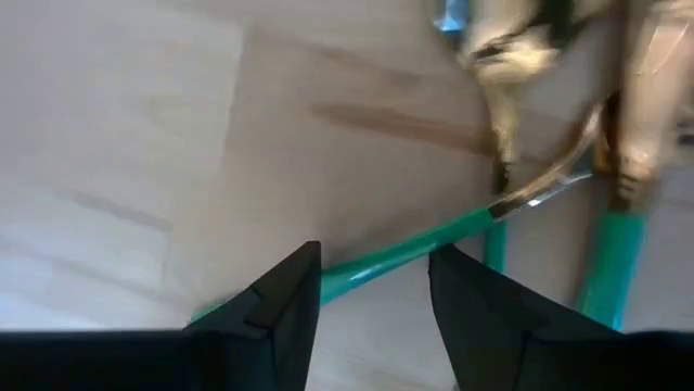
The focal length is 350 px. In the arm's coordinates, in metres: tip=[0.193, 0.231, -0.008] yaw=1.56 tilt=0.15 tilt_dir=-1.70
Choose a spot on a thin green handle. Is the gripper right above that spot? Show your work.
Thin green handle: pixel (412, 244)
Going straight down, the gripper lands at: (378, 256)
Offset right in the image ≈ 0.010 m
Offset up in the image ≈ 0.008 m
Image right, in the arm's axes = (cos(yaw), sin(yaw)) = (cos(1.56), sin(1.56)) = (0.011, 1.000)
Image up, in the arm's axes = (-sin(yaw), cos(yaw)) = (-1.000, 0.011)
Move = offset right · image right + offset up · image up = 0.010 · (0.011, 1.000) + 0.008 · (-1.000, 0.011) = (-0.008, 0.010) m
New position = tip + move = (0.193, 0.231) + (-0.008, 0.010) = (0.185, 0.241) m
Distance to move = √((-0.008)² + 0.010²) = 0.013 m
Lined up (within 0.02 m)? 0.013 < 0.02, so yes
